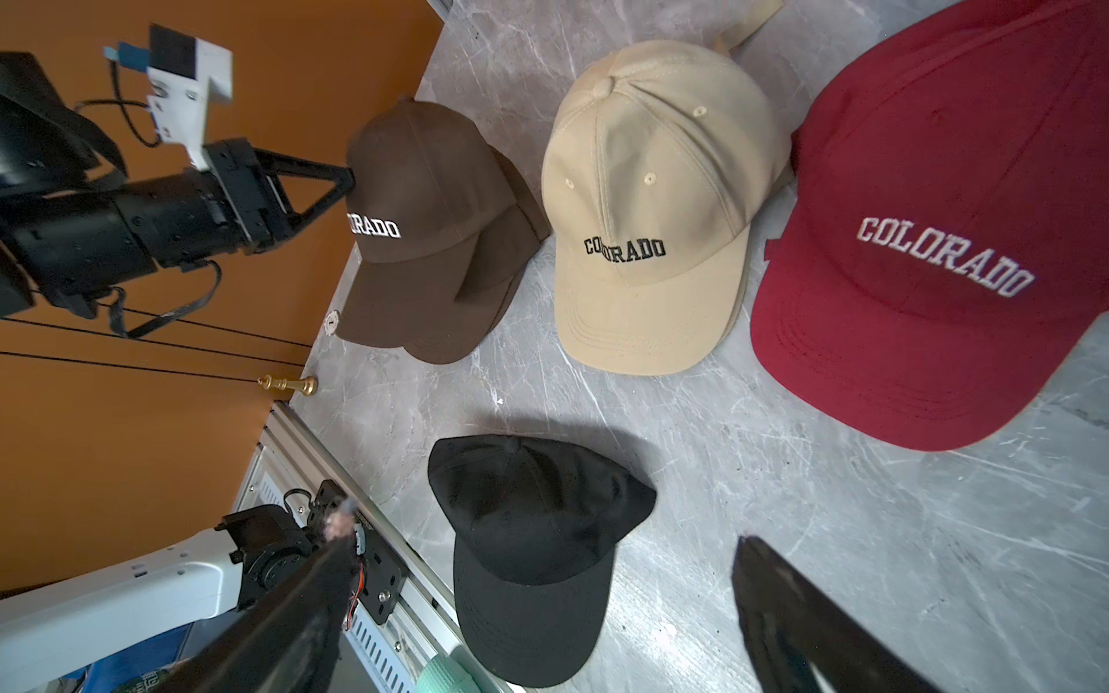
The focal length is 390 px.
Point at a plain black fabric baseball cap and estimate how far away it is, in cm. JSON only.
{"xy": [540, 503], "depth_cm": 31.3}
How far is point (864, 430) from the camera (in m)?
0.250
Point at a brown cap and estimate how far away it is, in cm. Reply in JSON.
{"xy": [433, 208], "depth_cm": 35.4}
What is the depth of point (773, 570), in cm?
7.9
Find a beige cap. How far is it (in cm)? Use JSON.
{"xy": [667, 150], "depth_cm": 28.3}
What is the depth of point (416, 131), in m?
0.343
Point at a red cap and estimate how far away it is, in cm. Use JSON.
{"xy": [933, 290], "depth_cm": 22.3}
